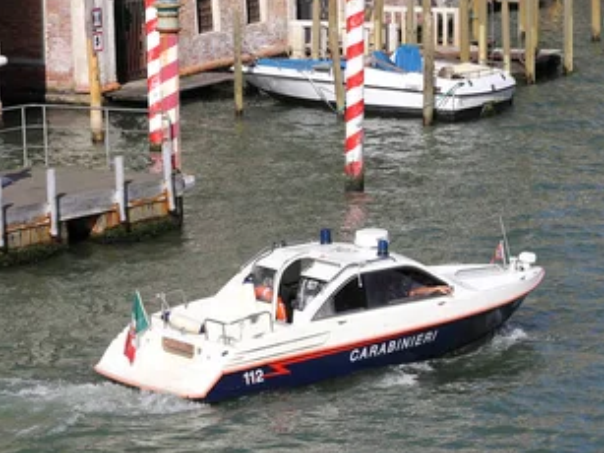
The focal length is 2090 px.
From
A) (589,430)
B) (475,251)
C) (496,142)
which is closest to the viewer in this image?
(589,430)

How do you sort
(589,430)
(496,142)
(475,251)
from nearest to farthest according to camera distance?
(589,430), (475,251), (496,142)

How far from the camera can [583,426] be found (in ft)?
77.2

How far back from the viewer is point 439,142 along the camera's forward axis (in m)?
40.6

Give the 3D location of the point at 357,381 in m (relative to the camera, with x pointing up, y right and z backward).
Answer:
(-1.84, 0.66, -24.86)

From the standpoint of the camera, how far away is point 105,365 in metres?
24.5

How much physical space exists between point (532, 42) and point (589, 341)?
20.6 metres

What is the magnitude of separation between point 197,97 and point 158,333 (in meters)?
21.9

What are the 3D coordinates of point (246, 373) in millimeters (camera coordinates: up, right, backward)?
(-1677, -631, -23854)

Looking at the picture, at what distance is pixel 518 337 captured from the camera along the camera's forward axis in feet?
87.7

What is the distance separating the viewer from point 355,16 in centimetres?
3450

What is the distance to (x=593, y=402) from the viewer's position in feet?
79.9

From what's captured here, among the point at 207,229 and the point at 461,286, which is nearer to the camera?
the point at 461,286

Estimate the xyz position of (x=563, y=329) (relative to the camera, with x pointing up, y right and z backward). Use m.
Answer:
(-1.35, 3.42, -27.16)

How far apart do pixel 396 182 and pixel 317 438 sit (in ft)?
46.9

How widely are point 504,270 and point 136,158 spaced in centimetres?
1362

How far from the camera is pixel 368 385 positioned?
24.8 m

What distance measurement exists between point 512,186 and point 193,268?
788 centimetres

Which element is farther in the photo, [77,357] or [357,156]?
[357,156]

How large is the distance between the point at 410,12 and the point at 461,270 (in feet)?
69.3

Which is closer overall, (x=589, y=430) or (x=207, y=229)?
(x=589, y=430)

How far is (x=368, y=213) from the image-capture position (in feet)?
113

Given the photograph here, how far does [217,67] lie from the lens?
47551 millimetres
